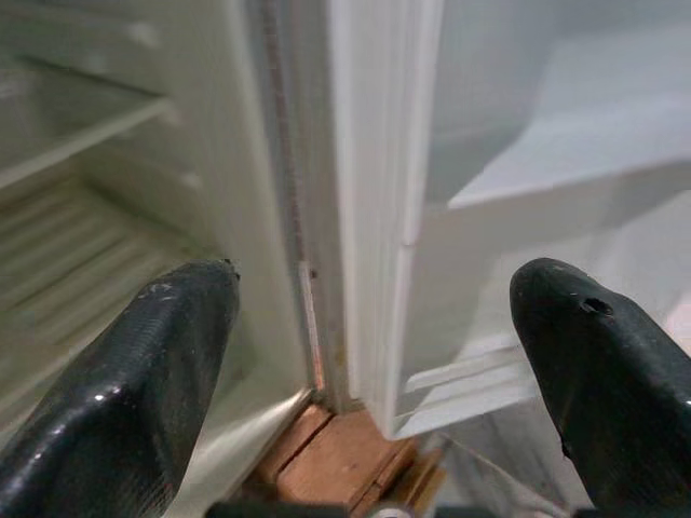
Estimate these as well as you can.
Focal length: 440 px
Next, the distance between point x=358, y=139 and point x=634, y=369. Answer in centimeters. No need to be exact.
about 23 cm

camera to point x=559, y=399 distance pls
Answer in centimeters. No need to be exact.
about 8 cm

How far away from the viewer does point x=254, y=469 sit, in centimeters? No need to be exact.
about 63 cm

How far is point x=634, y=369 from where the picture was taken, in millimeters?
about 62 mm

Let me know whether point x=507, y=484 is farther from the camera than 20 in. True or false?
true

